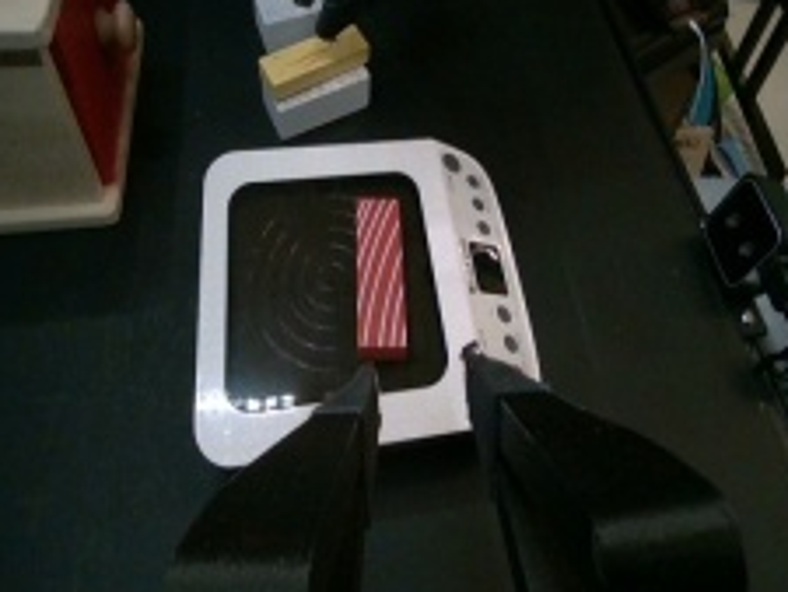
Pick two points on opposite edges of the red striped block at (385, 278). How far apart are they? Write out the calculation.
True size ≈ 2.6 cm
Endpoints: (355, 278), (404, 278)
Size in the image = 404 − 355 = 49 px
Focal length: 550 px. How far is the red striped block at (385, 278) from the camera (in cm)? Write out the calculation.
Distance from the camera = focal length × true size / size in the image = 550 × 2.6 / 49 = 29.2 cm
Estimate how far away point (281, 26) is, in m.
0.384
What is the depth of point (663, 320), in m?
0.341
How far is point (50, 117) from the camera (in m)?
0.283
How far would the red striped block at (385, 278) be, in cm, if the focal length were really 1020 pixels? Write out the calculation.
Distance from the camera = focal length × true size / size in the image = 1020 × 2.6 / 49 = 54.1 cm
